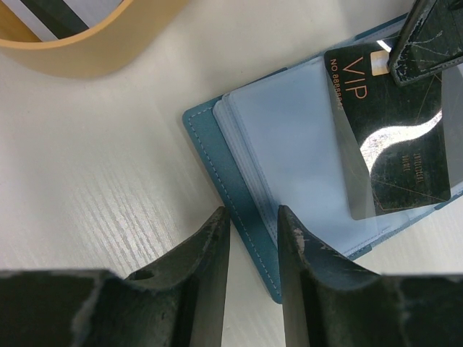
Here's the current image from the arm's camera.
### if the hand moves 2 cm straight ahead, does it still fall short of the black VIP credit card located at (393, 113)
Return a boolean.
true

### Is the black VIP credit card located at (393, 113) right of the gripper or left of it?
right

